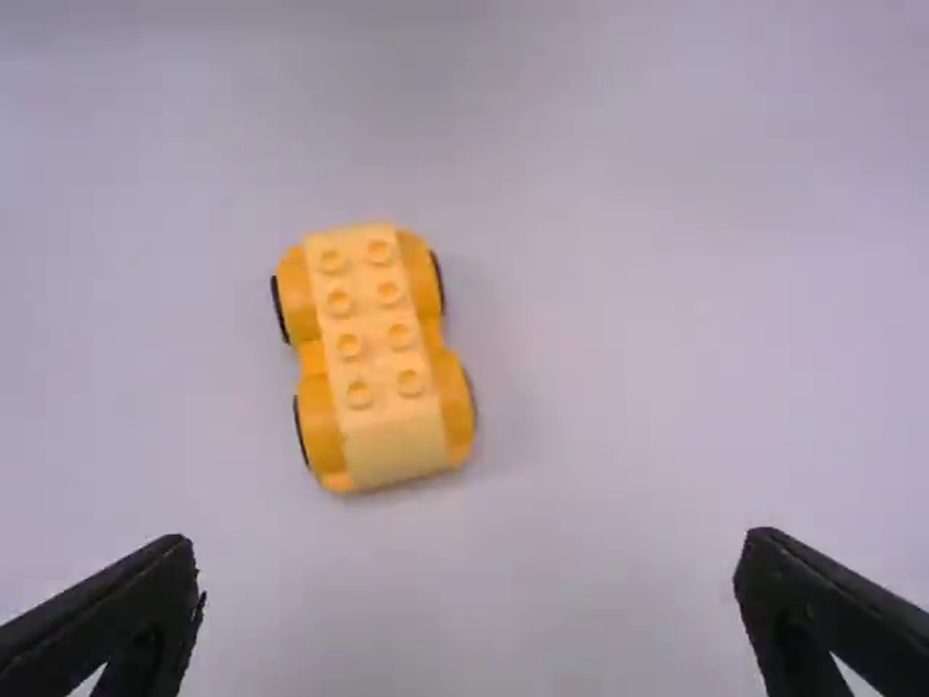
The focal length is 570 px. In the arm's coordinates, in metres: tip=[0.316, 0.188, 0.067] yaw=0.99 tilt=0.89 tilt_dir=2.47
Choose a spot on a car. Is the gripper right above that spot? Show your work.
Car: pixel (370, 341)
Spot straight below the gripper: (436, 590)
Gap right in the picture ≈ -0.024 m
Gap up in the picture ≈ 0.071 m
Picture right, in the arm's axes = (cos(yaw), sin(yaw)) = (cos(0.99), sin(0.99)) = (0.549, 0.836)
Picture up, in the arm's axes = (-sin(yaw), cos(yaw)) = (-0.836, 0.549)
Move = gap right × picture right + gap up × picture up = -0.024 × (0.549, 0.836) + 0.071 × (-0.836, 0.549) = (-0.073, 0.019) m
Goal = tip + move = (0.316, 0.188) + (-0.073, 0.019) = (0.243, 0.207) m
Length of the move = √((-0.073)² + 0.019²) = 0.075 m
Lined up (within 0.02 m)? 0.075 ≥ 0.02, so no
